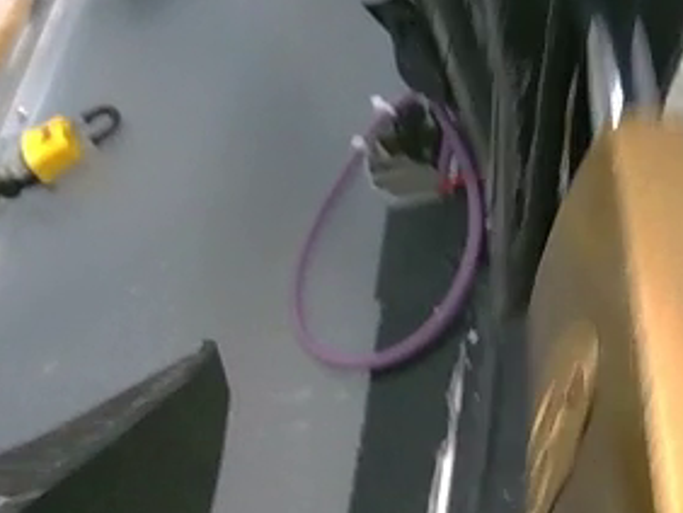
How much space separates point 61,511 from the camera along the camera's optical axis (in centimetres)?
9.9

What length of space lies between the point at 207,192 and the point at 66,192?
0.147 meters

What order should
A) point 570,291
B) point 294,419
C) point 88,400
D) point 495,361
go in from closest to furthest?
point 570,291 < point 495,361 < point 294,419 < point 88,400

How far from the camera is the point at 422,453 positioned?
0.490 meters

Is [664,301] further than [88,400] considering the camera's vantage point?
No

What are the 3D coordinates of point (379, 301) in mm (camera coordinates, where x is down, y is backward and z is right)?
(26, -559, 23)

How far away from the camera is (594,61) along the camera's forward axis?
129mm

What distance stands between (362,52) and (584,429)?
0.616m

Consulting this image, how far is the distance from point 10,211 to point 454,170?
0.405 m

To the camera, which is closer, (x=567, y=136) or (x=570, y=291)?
(x=570, y=291)

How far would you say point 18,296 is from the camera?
2.433 ft

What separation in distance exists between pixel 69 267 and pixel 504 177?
615mm

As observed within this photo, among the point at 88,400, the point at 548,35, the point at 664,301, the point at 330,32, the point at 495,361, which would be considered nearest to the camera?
the point at 664,301

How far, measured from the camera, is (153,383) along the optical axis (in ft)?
0.441

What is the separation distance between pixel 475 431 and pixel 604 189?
0.396m

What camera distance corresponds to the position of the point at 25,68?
0.921m

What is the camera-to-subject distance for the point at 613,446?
0.085 meters

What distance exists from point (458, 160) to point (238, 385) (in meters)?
0.188

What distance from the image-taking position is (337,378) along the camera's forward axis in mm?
545

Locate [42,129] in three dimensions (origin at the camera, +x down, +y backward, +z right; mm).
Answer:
(-100, -790, -233)

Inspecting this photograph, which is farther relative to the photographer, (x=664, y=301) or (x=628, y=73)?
(x=628, y=73)

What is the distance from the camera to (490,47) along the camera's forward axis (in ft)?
0.485

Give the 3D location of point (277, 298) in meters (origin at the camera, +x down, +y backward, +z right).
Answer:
(0.026, -0.602, -0.038)
